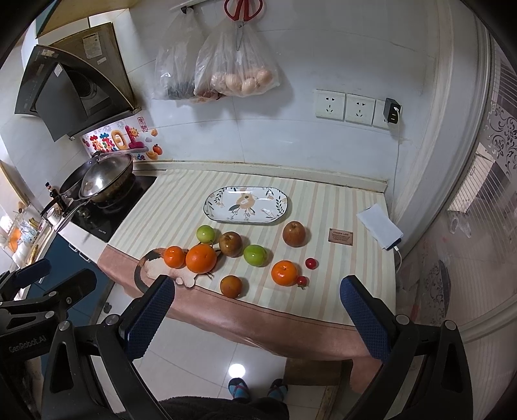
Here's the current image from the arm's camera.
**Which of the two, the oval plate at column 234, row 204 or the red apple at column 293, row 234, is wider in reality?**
The oval plate.

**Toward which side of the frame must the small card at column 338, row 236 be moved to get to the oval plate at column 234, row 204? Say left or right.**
Left.

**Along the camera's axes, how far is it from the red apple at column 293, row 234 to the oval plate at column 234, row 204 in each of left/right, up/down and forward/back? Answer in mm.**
Left 172 millimetres, then up 87 millimetres, then forward 160 millimetres.

